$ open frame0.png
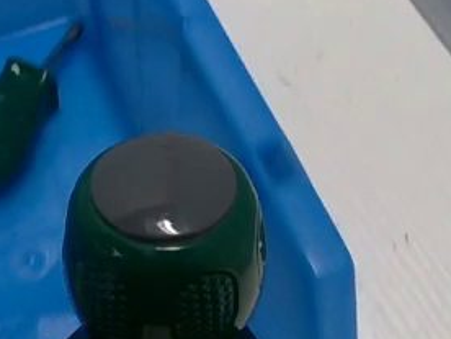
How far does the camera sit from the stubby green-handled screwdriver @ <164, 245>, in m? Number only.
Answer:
0.098
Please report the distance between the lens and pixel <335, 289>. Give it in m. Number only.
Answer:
0.147
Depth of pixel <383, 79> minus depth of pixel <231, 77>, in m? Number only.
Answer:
0.145
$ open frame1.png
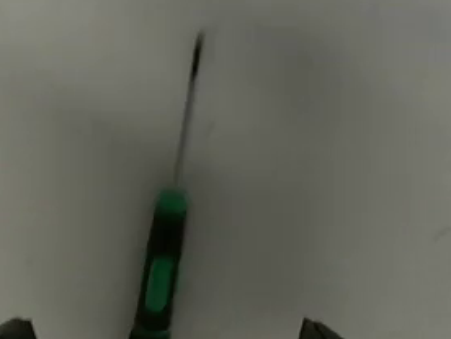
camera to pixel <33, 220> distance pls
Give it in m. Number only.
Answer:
0.224
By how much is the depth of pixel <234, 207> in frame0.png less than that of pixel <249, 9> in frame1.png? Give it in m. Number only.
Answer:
0.091
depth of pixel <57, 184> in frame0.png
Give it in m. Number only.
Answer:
0.270
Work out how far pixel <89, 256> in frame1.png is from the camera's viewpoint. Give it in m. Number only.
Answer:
0.230
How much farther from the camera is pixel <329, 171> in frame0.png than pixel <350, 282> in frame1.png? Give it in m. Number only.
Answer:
0.054
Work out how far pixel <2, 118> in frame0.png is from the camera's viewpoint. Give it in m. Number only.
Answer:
0.251
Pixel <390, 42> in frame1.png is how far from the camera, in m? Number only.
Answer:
0.201
